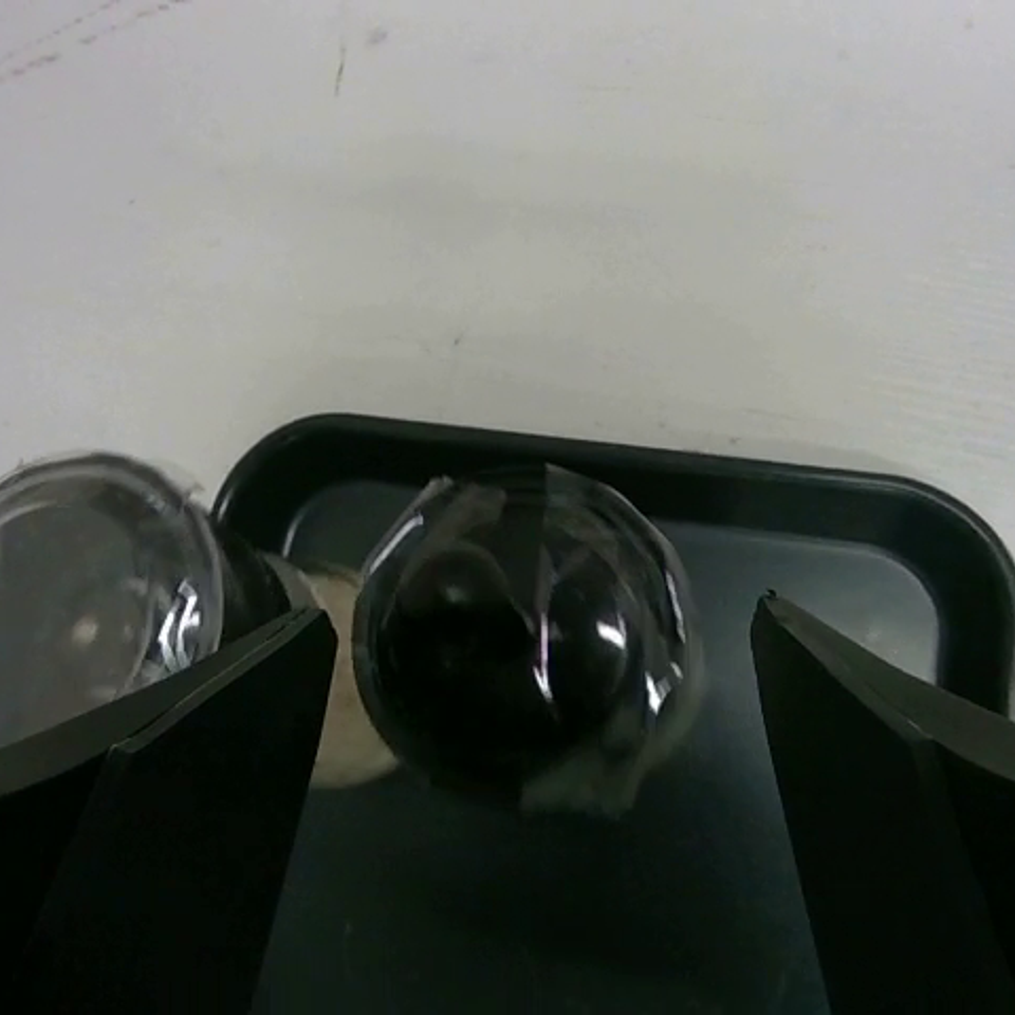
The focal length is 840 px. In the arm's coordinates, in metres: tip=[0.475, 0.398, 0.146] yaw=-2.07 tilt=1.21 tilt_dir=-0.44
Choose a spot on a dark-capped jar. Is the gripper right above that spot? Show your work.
Dark-capped jar: at (519, 635)
Where the gripper would land: (540, 622)
Error right in the image ≈ -0.003 m
Error up in the image ≈ -0.004 m
Image right, in the arm's axes = (cos(yaw), sin(yaw)) = (cos(-2.07), sin(-2.07)) = (-0.479, -0.878)
Image up, in the arm's axes = (-sin(yaw), cos(yaw)) = (0.878, -0.479)
Move = error right × image right + error up × image up = -0.003 × (-0.479, -0.878) + (-0.004) × (0.878, -0.479) = (-0.002, 0.005) m
Target = tip + move = (0.475, 0.398) + (-0.002, 0.005) = (0.473, 0.403) m
Distance to move = √((-0.002)² + 0.005²) = 0.005 m
Lined up (within 0.02 m)? 0.005 < 0.02, so yes
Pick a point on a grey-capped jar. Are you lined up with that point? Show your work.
Grey-capped jar: at (58, 603)
Where the gripper would land: (540, 622)
Error right in the image ≈ -0.077 m
Error up in the image ≈ 0.002 m
Image right, in the arm's axes = (cos(yaw), sin(yaw)) = (cos(-2.07), sin(-2.07)) = (-0.479, -0.878)
Image up, in the arm's axes = (-sin(yaw), cos(yaw)) = (0.878, -0.479)
Move = error right × image right + error up × image up = -0.077 × (-0.479, -0.878) + 0.002 × (0.878, -0.479) = (0.039, 0.067) m
Target = tip + move = (0.475, 0.398) + (0.039, 0.067) = (0.514, 0.465) m
Distance to move = √(0.039² + 0.067²) = 0.078 m
Lined up (within 0.02 m)? 0.078 ≥ 0.02, so no
